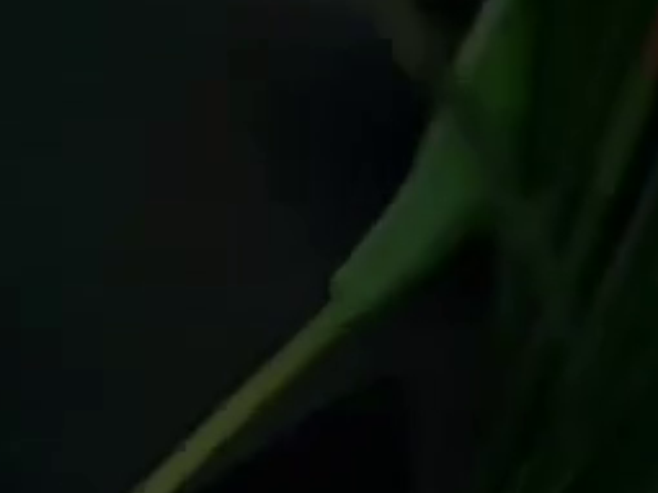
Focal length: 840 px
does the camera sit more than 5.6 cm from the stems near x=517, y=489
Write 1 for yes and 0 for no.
1
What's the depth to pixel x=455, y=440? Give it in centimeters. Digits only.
13.0
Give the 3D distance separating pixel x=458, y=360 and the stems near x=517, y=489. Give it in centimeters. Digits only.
2.1
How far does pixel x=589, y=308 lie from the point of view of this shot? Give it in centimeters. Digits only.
10.4
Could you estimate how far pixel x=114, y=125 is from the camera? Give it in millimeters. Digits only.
132
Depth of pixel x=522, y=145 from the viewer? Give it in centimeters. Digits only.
10.2
